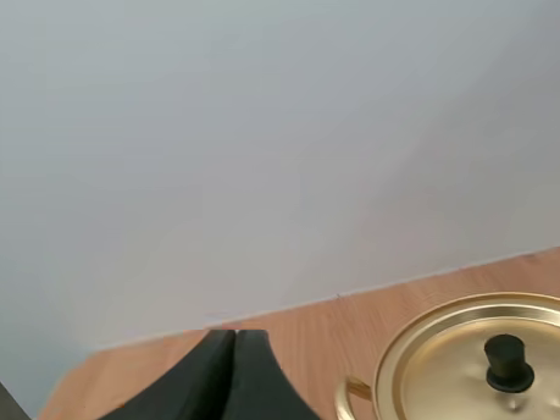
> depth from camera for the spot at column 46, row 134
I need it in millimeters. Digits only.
452
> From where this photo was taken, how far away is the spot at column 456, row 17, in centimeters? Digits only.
40.9
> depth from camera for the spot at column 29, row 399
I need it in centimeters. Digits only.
60.2
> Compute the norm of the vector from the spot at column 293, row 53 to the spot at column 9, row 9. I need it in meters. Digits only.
0.241
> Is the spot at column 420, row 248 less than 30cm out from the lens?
No
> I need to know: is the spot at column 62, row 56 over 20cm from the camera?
Yes
